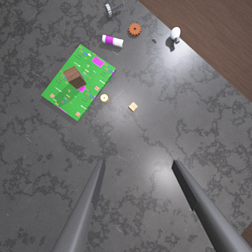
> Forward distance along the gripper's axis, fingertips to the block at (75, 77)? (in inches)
8.5 inches
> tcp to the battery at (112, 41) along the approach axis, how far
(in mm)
321 millimeters
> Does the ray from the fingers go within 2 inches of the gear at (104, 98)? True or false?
False
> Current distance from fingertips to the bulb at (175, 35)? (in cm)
40.6 centimeters
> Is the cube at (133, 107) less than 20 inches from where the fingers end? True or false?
True
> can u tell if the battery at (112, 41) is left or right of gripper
Left
